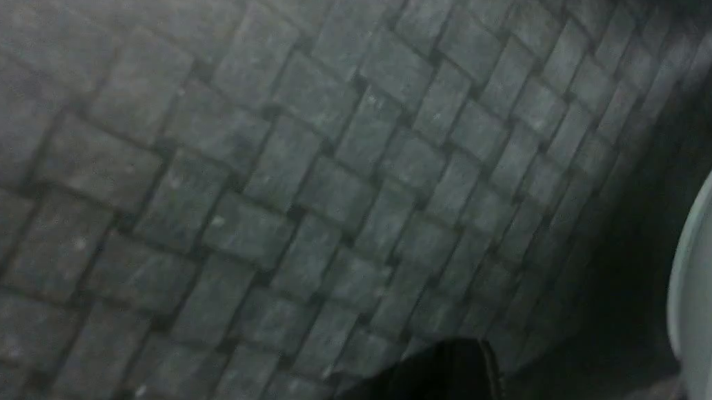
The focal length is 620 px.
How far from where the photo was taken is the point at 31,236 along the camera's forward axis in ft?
0.26

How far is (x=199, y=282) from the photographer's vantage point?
91 millimetres

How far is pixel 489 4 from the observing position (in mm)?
108

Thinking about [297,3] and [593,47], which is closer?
[297,3]

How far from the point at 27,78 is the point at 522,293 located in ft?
0.32

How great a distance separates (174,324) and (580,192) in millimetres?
89

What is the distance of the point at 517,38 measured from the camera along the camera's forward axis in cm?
11.4

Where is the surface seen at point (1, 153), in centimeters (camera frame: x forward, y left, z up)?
(7.5, 4.1, 0.5)

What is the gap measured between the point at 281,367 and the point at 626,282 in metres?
0.09

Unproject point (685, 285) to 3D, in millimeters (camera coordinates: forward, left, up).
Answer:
(141, -76, -20)

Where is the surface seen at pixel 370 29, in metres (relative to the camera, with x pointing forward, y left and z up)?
(0.097, -0.002, 0.026)

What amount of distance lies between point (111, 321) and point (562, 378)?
0.343ft

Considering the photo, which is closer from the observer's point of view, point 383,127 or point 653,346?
point 383,127

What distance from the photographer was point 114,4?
0.256 feet

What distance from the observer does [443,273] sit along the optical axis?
0.12m

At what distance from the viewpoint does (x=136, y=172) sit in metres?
0.08

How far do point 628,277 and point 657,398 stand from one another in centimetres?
4.8

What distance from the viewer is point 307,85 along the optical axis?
0.307 ft

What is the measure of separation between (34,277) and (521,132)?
8.6cm

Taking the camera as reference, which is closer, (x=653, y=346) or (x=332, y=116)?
(x=332, y=116)

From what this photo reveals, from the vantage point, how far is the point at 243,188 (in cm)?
9.1
